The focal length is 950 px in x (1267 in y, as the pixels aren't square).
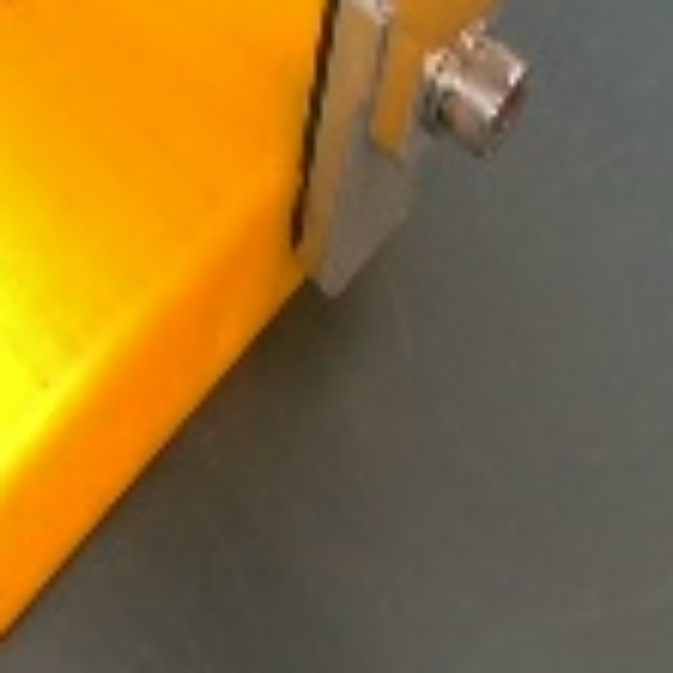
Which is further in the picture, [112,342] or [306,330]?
[306,330]

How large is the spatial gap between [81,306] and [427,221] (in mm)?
67

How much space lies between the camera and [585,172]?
17.4 centimetres

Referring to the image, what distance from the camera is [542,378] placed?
0.153 m

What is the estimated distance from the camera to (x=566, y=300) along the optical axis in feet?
0.528

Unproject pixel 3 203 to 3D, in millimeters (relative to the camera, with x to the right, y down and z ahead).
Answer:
(-44, -13, 120)

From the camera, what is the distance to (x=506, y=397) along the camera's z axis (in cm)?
15.0

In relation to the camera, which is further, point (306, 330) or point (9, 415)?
point (306, 330)

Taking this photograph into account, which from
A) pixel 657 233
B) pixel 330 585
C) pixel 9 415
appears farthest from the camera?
pixel 657 233

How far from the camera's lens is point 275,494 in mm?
135

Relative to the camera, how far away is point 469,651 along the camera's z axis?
0.430 ft

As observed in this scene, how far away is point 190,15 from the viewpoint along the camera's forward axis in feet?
0.465

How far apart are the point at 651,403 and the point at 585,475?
0.63 inches

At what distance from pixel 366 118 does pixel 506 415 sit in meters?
0.045

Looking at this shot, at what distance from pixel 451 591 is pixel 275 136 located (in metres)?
0.053

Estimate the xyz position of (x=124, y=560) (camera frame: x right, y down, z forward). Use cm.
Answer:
(-2.8, 2.3, 12.6)

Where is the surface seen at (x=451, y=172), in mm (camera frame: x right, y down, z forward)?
(19, -21, 169)

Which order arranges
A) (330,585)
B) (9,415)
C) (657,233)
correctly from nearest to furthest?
(9,415) < (330,585) < (657,233)

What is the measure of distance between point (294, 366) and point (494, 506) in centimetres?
3.2

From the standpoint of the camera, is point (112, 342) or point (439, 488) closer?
point (112, 342)

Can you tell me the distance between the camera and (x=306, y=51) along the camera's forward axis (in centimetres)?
14.3

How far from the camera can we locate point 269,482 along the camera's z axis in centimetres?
13.6

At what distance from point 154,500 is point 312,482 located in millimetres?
23
